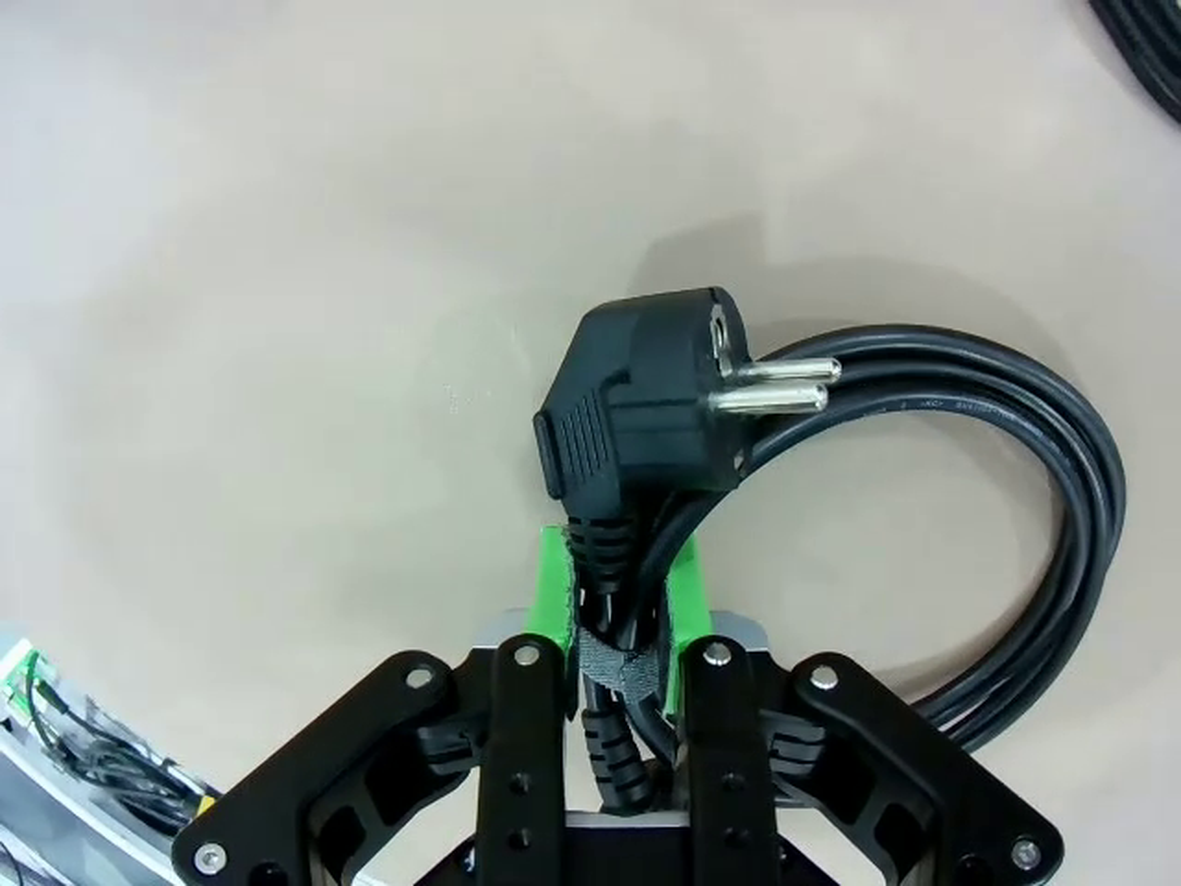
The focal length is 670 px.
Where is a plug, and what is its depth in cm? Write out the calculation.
Pixel: (657, 388)
Endpoints: (578, 327), (725, 490)
Span in the image = √((725 - 578)² + (490 - 327)²) = 219 px
True span ≈ 3.9 cm
Depth = focal length · true span / span in the image = 670 · 3.9 / 219 = 11.9 cm
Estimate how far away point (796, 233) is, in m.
0.138
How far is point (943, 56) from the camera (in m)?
0.117
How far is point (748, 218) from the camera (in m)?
0.137
